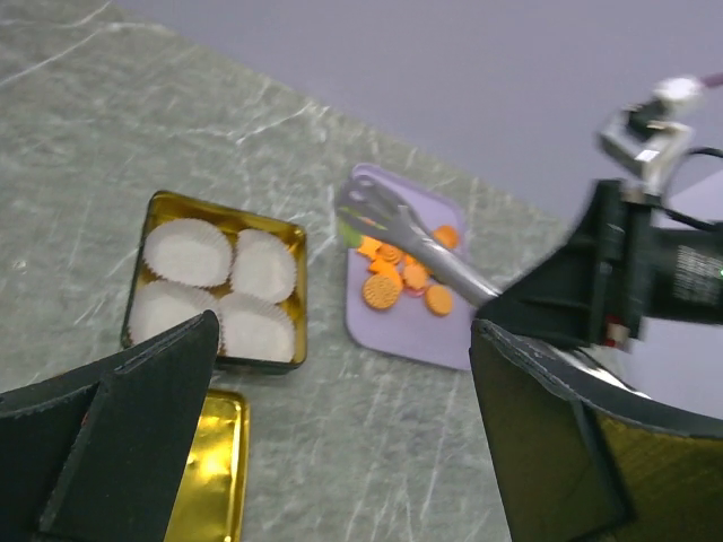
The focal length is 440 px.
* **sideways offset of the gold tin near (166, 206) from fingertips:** left: 19.9 centimetres
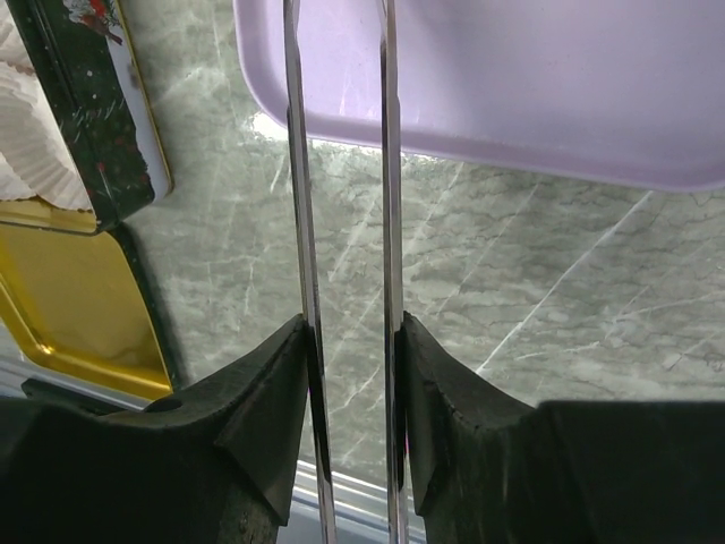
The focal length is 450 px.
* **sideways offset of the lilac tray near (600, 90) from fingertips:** right: 9.5 centimetres
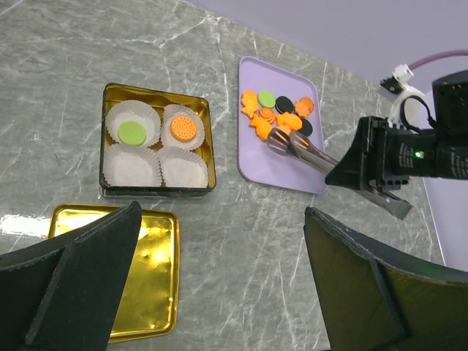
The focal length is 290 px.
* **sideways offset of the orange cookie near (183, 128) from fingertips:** left: 8.6 centimetres
